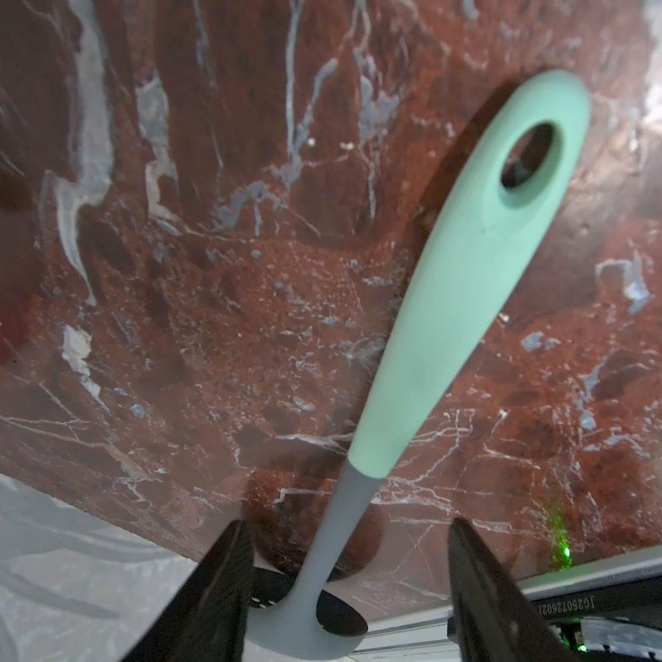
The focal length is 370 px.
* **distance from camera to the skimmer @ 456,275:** 8 cm
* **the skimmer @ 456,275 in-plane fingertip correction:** 2 cm right, 6 cm up
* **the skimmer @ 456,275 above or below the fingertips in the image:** above
